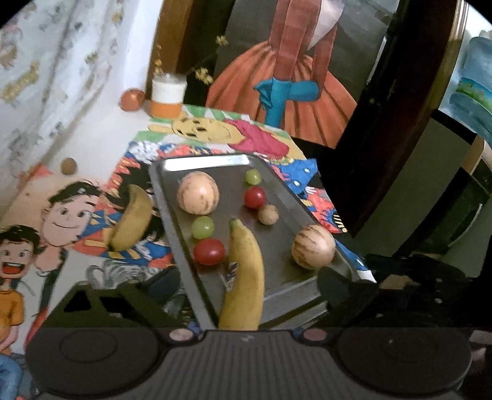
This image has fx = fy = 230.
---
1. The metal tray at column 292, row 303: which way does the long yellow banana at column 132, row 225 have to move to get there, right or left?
right
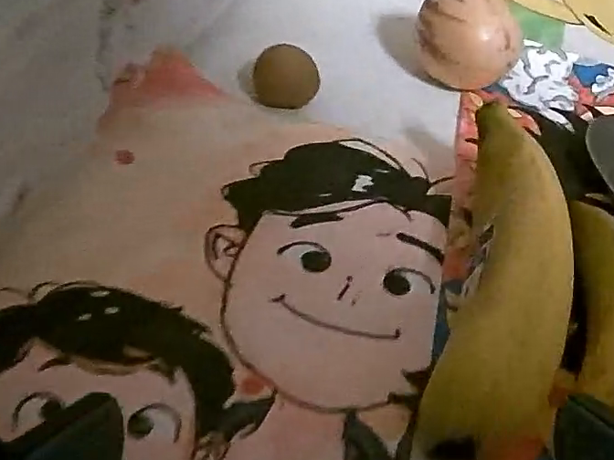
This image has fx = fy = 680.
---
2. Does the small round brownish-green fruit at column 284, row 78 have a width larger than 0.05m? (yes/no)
no
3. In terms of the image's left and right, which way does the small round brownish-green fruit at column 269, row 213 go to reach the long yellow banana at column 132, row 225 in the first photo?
left
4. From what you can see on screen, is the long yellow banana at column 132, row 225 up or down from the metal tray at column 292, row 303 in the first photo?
up
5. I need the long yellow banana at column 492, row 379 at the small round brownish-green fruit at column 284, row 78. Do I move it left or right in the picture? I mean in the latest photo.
left
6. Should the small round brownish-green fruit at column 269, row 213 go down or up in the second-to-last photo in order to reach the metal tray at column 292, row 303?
down
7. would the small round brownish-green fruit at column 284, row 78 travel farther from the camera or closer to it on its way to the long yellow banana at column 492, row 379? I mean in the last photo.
closer
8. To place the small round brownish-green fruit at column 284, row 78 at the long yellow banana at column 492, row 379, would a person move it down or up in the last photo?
down
